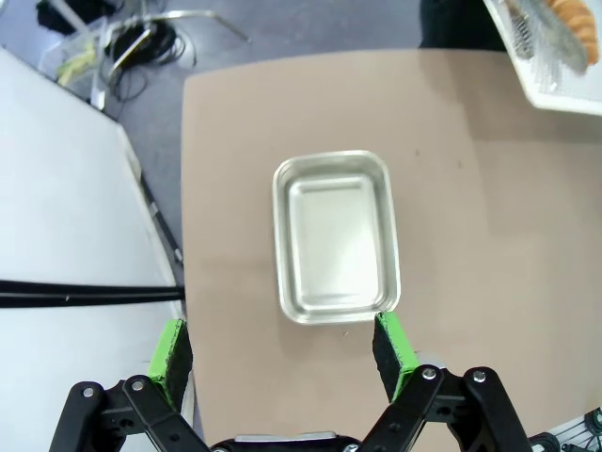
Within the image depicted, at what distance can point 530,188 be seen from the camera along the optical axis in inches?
15.25

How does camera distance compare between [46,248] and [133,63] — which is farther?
[133,63]

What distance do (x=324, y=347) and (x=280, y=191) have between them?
0.194 m

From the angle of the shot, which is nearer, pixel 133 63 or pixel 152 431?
pixel 152 431

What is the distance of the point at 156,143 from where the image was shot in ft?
5.076

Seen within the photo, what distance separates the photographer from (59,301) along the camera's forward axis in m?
0.559

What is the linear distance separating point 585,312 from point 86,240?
3.963 feet

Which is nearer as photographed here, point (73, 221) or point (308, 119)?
point (308, 119)

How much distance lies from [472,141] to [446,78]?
0.103 meters

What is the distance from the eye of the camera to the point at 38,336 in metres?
0.538

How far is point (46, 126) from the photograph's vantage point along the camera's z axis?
0.935 meters

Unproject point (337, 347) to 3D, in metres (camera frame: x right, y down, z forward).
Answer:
(0.052, 0.137, 0.392)

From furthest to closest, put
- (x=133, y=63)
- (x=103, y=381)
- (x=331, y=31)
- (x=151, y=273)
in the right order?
(x=133, y=63)
(x=331, y=31)
(x=151, y=273)
(x=103, y=381)

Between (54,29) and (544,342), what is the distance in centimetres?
275.5

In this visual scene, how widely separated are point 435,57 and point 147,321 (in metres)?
1.092

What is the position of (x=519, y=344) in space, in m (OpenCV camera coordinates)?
(0.294, 0.144, 0.361)

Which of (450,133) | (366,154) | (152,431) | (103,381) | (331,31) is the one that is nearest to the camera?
(152,431)

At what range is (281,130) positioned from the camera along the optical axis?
0.441m

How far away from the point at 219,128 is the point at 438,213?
0.314m

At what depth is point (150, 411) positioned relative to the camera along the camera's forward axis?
81 millimetres

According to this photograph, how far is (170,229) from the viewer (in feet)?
4.850

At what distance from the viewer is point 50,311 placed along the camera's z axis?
59.8 cm

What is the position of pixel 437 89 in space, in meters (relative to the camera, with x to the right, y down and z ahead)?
(0.203, -0.202, 0.424)
